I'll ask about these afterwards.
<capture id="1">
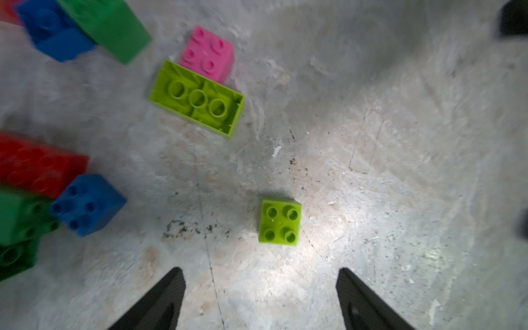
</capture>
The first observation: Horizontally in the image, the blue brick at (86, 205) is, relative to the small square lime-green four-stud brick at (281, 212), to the left.
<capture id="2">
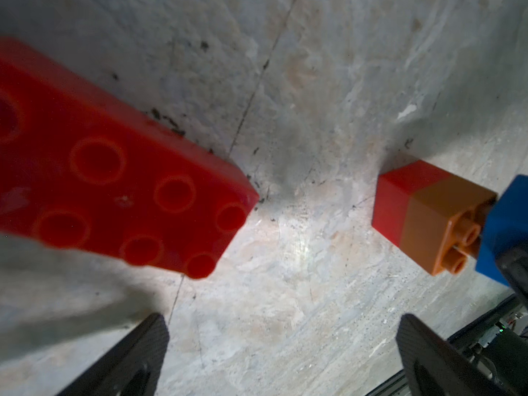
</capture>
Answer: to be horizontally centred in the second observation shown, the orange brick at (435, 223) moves left.
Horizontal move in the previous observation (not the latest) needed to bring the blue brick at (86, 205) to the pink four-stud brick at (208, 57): right.
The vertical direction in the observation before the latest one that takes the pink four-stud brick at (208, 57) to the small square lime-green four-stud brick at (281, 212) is down.
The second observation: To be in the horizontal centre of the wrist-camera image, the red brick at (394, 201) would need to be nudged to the left.
